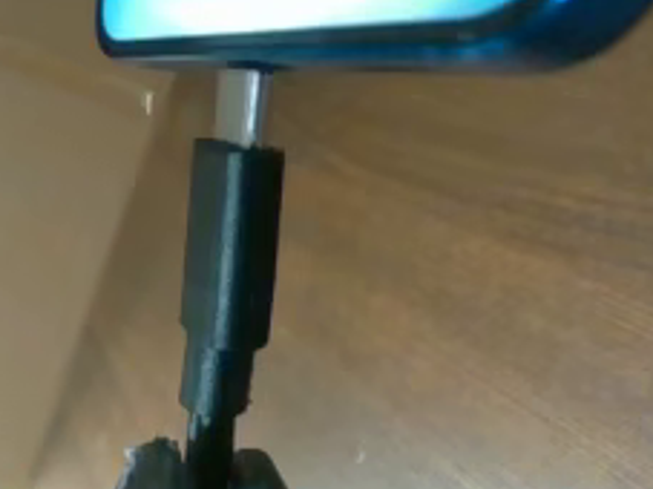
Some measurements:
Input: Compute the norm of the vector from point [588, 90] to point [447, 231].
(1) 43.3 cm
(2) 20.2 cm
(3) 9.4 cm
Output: 3
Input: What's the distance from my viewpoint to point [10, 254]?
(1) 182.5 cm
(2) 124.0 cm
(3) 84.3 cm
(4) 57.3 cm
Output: 3
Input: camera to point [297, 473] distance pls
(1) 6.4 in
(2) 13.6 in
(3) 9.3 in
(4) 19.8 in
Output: 4
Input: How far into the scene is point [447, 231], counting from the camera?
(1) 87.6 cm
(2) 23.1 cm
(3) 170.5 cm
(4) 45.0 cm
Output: 4
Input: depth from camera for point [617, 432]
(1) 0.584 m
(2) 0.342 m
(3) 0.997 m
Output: 2
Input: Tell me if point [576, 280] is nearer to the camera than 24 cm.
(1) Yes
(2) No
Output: 2
